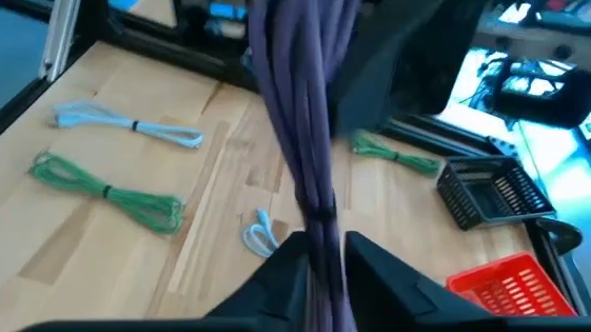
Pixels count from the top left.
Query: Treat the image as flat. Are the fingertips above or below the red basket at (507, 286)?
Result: above
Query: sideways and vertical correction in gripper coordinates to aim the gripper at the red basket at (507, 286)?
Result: right: 26.6 centimetres / down: 22.4 centimetres
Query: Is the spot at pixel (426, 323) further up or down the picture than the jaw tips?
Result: down
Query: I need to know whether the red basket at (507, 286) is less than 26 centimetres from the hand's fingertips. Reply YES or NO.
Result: NO
